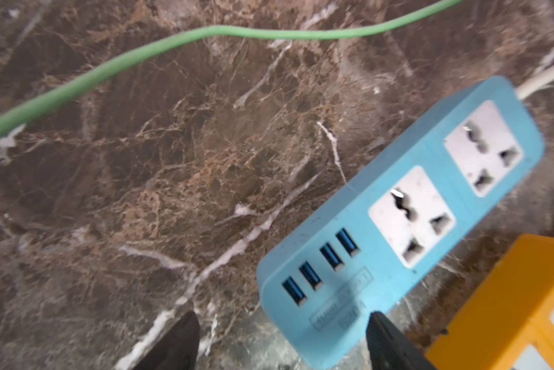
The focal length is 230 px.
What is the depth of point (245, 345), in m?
0.127
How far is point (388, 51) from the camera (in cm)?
13.8
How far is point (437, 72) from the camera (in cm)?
14.3
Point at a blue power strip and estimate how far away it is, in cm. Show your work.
Position in the image: (398, 224)
Opposite edges: (280, 329), (516, 96)
Size in pixels = sqrt((516 - 280)^2 + (329 - 96)^2) = 332 px
Physical size: about 15.8 cm
Depth = focal length * physical size / size in pixels = 230 * 15.8 / 332 = 10.9 cm
